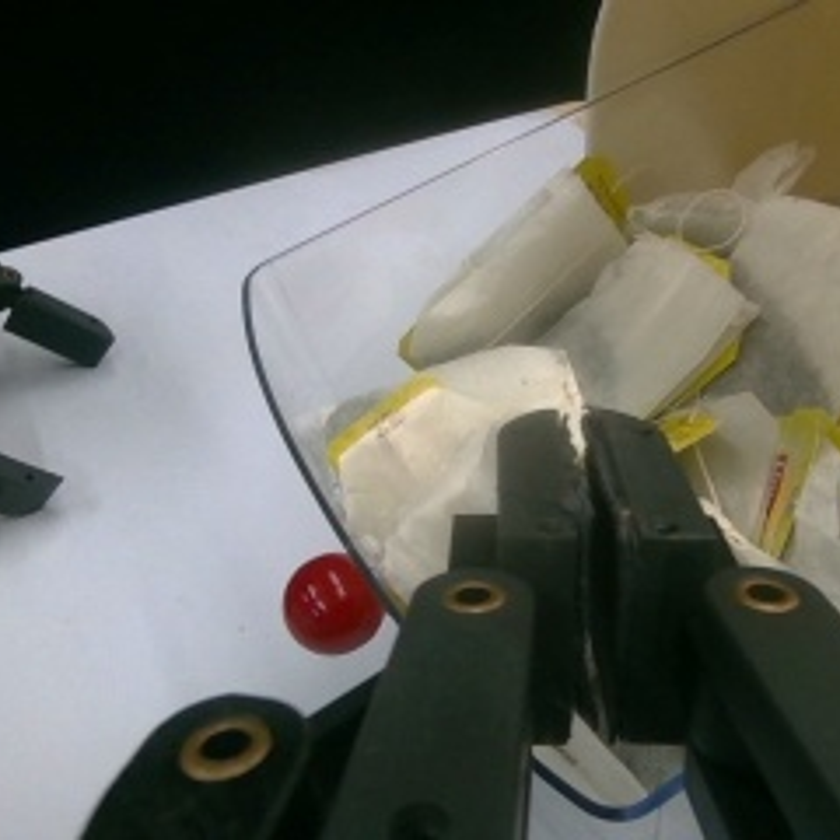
(1) Do you know how wide the white tea bag at column 659, row 316 is? Give it in inches.
Solution: Probably around 1.5 in.
